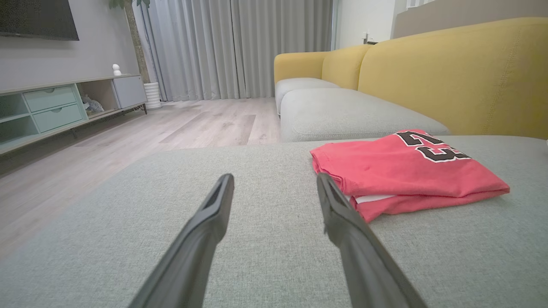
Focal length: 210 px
depth of the spot at (337, 34) Answer: Approximately 298.8 cm.
delta depth the spot at (103, 273) vs the spot at (324, 188)? Answer: It's 9.8 cm farther away.
what depth is the spot at (353, 173) at Answer: The depth is 26.8 cm.
Compared with the spot at (355, 22), is the spot at (378, 144) closer to the camera? Yes or no? Answer: yes
Measure the spot at (378, 144) to the spot at (353, 173), straight line. Answer: 8.6 cm
